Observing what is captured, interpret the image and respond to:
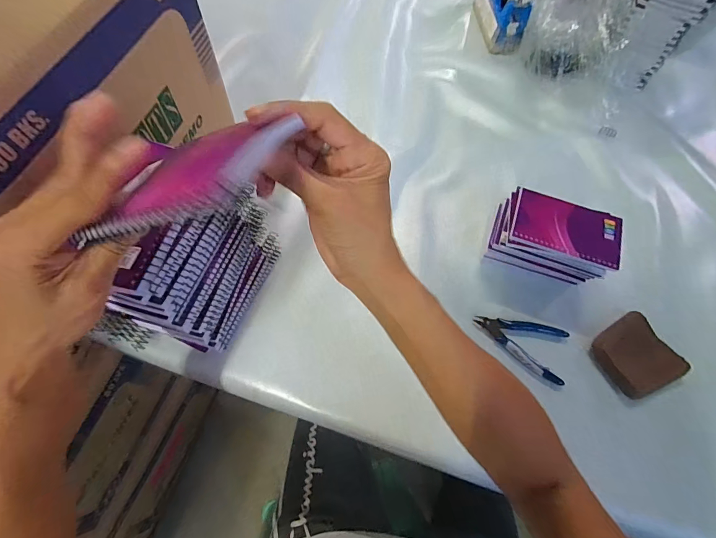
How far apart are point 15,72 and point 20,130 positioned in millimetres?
35

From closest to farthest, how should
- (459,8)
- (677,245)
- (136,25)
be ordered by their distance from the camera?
(136,25) < (677,245) < (459,8)

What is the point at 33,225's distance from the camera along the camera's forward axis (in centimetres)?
18.2

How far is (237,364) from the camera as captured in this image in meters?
0.43

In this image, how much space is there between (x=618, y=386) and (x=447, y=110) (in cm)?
50.0

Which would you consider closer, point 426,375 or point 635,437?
point 426,375

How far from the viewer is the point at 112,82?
29.7cm

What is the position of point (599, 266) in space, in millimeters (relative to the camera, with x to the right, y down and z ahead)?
(295, -3, 441)

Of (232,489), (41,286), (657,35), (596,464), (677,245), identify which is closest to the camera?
(41,286)

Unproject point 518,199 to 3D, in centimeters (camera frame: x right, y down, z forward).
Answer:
(21.2, -9.2, 47.8)

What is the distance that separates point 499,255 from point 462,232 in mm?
70

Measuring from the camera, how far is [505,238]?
1.522ft

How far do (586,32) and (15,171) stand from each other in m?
0.81

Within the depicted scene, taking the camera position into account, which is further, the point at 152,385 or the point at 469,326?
the point at 152,385

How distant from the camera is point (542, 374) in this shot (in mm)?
450

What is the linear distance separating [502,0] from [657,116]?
361 mm

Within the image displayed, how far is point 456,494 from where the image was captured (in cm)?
59.9

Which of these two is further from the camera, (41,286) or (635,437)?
(635,437)

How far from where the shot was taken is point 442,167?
591 mm

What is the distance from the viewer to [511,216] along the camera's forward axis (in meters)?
0.47

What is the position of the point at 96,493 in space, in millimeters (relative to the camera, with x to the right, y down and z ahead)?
(-462, 395, 636)

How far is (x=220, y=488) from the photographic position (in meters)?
1.09

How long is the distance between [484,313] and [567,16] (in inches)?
24.60
